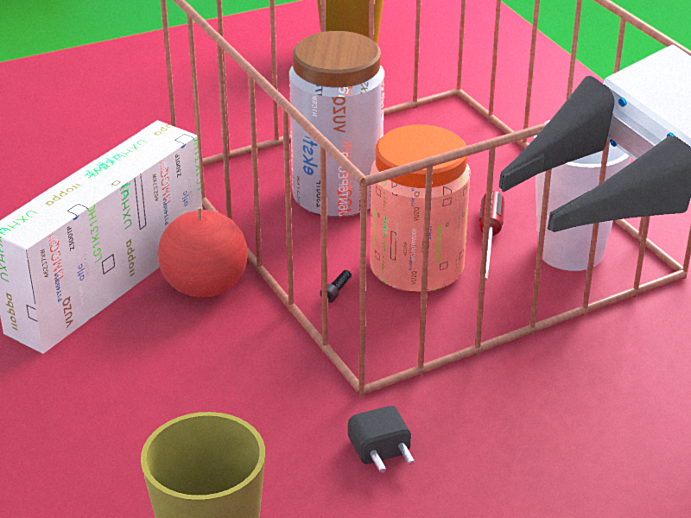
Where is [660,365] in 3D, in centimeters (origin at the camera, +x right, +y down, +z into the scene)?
(21.5, 7.3, 93.8)

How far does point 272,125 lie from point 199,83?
0.103m

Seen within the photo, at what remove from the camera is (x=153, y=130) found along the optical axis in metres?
1.015

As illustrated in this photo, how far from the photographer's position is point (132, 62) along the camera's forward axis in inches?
50.81

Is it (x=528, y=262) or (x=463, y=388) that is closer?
(x=463, y=388)

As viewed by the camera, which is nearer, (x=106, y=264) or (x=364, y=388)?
(x=364, y=388)

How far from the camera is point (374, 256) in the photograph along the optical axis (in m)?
1.004

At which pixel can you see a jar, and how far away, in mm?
(408, 207), 954 mm

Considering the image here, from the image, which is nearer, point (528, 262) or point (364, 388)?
point (364, 388)

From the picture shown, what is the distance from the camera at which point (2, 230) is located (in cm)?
91.0

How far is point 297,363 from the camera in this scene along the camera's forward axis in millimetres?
939

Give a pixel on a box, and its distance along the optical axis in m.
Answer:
(94,234), 0.949 m

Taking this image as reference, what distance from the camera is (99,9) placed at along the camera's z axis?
11.062 feet

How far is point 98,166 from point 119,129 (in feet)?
0.727

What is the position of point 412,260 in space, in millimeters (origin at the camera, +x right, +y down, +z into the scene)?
(48, 1, 980)

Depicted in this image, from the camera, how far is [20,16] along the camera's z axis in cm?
333.7

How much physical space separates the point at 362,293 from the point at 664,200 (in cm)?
23.9

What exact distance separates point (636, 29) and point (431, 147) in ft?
8.042

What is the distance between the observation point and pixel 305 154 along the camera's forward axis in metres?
1.051
